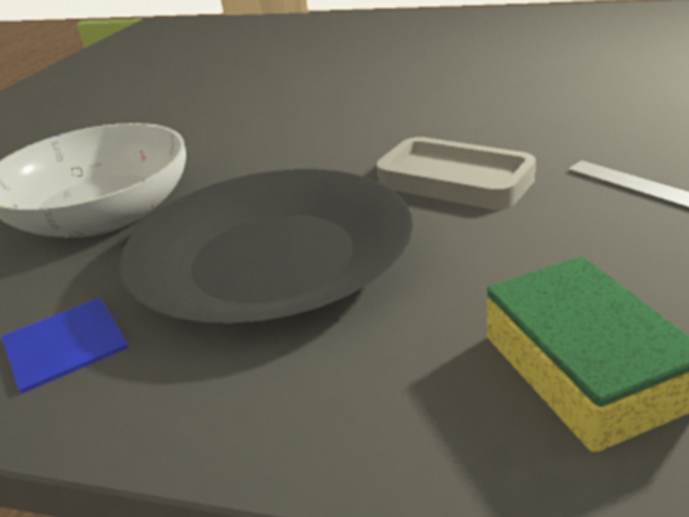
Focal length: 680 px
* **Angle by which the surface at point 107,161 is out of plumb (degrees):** 45
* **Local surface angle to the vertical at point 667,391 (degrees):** 2
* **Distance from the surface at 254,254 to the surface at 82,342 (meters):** 0.12
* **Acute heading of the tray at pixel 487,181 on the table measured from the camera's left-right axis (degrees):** 33
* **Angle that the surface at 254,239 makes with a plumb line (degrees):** 90
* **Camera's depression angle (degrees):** 32
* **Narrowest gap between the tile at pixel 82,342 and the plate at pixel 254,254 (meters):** 0.02
